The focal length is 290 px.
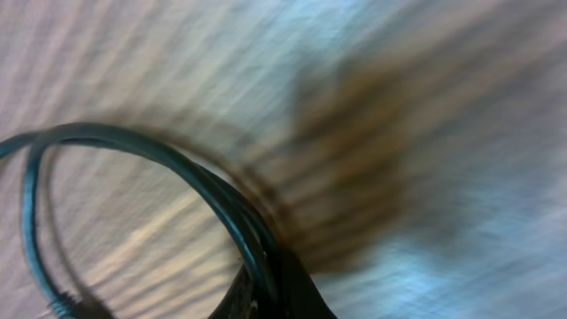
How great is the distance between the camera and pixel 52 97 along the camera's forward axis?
10.4cm

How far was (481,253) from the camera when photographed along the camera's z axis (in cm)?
8.0

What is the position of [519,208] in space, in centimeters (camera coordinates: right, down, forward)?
(6.3, 1.3, 7.5)

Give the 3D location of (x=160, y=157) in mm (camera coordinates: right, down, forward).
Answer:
(-39, 0, 94)

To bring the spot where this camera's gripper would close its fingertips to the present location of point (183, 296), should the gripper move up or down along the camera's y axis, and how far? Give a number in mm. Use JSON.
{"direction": "down", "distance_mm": 20}

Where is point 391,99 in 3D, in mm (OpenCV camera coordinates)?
(29, -15, 75)

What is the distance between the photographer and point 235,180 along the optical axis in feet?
0.307

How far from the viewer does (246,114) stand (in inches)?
3.42

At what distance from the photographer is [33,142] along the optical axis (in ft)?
0.367

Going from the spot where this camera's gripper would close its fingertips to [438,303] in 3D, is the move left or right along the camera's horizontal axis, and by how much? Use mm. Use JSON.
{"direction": "right", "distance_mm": 48}

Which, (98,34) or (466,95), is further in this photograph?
(98,34)

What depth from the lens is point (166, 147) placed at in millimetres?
94

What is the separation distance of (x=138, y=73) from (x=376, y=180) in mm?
81

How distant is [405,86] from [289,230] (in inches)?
2.16

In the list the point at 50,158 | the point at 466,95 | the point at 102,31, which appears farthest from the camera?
the point at 50,158

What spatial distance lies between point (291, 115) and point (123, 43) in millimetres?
59

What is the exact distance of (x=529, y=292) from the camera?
0.262ft

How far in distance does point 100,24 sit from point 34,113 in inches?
1.86

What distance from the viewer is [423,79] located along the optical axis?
0.072 metres

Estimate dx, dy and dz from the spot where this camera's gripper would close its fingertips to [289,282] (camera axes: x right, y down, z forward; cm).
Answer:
(0.2, -0.5, -2.5)

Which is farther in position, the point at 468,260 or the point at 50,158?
the point at 50,158

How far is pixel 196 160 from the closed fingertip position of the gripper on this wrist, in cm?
4.4

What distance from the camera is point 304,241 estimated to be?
93 millimetres

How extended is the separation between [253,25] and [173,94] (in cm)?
3.4

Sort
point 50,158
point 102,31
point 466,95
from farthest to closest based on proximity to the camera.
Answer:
point 50,158, point 102,31, point 466,95
